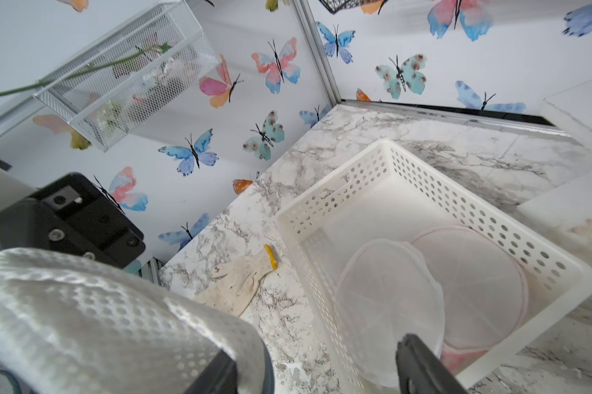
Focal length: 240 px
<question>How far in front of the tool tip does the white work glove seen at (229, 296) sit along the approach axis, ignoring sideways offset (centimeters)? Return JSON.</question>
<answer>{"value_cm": 29.7}</answer>
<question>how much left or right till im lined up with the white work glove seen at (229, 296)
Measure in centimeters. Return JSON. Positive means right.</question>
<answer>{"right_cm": -18.1}</answer>
